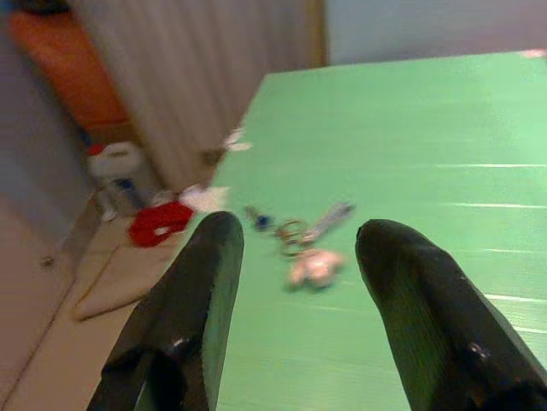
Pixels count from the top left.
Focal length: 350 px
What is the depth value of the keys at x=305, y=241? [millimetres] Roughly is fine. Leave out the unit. 351
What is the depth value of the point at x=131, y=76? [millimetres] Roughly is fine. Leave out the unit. 850
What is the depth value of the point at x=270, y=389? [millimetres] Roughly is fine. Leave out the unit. 263
